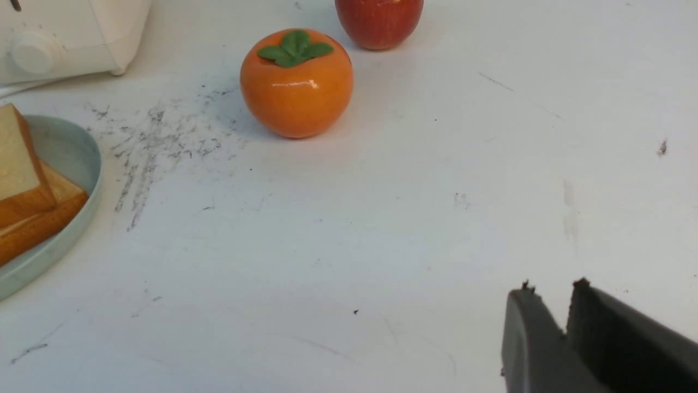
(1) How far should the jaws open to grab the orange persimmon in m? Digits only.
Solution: 0.08
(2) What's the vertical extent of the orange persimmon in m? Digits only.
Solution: 0.06
